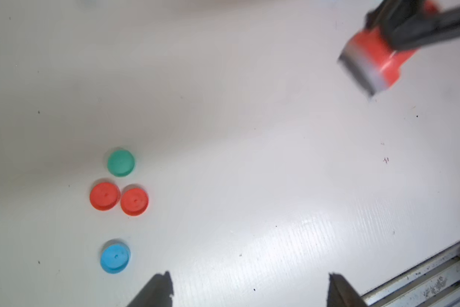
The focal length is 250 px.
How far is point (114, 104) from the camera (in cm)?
25.9
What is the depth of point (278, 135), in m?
0.297
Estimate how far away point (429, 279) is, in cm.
32.8
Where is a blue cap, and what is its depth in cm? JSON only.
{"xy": [115, 254], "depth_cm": 24.8}
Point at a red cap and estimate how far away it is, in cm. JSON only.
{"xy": [106, 192], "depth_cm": 24.9}
